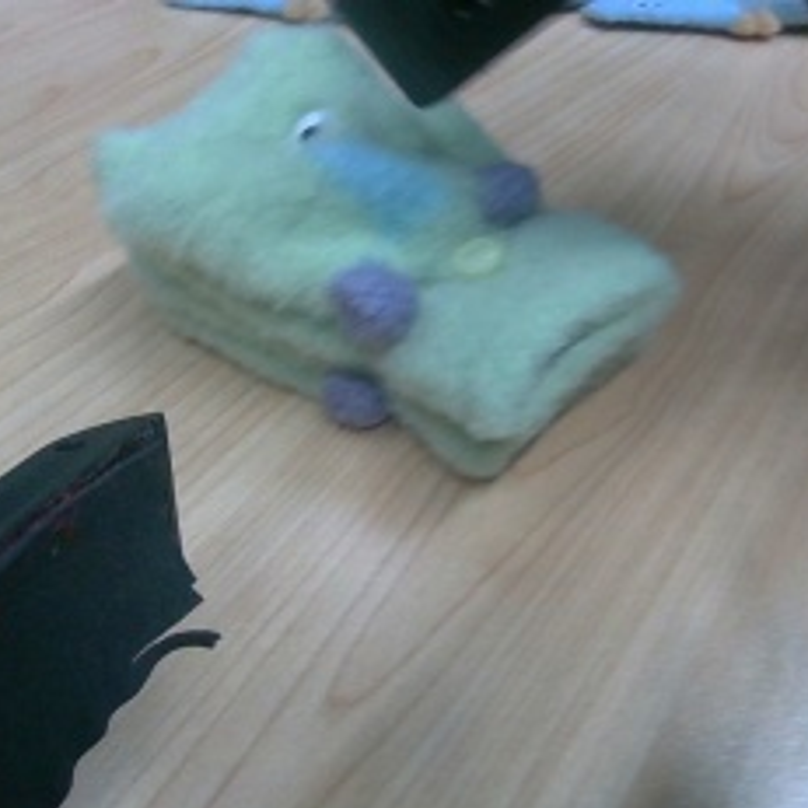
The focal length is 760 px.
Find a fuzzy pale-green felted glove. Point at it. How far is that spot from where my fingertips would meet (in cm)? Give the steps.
Where the fingertips would meet: at (544, 470), depth: about 11.4 cm
Fuzzy pale-green felted glove: at (351, 253), depth: about 15.4 cm
Forward = object depth - fingertip depth = 15.4 - 11.4 = 4.0 cm
Right of the fingertips: about -3.6 cm
Down from the fingertips: about -4.1 cm
Distance = sqrt(forward^2 + right^2 + down^2) = sqrt(4.0^2 + (-3.6)^2 + (-4.1)^2) = 6.8 cm
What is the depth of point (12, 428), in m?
0.163
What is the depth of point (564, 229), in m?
0.174
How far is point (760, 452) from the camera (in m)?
0.167
